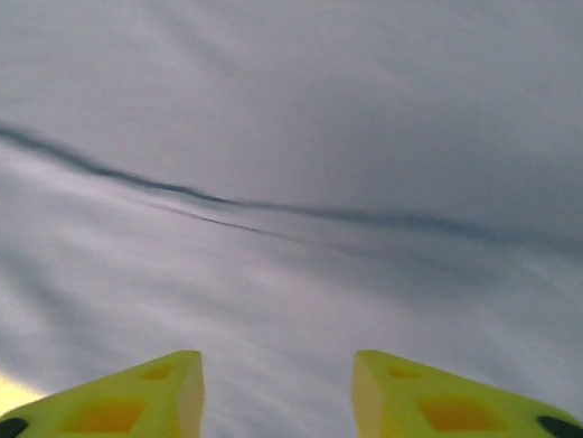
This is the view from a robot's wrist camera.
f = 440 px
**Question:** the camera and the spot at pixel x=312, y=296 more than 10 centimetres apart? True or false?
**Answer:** True.

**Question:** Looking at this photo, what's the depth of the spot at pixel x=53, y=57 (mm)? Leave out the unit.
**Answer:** 250

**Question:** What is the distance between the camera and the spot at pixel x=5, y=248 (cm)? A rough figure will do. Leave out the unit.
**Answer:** 23

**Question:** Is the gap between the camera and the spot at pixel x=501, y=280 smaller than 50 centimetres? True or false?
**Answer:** True.

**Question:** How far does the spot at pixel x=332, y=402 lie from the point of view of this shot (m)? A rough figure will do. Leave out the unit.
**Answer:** 0.20

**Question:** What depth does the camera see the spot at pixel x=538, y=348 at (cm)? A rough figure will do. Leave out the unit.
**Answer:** 20

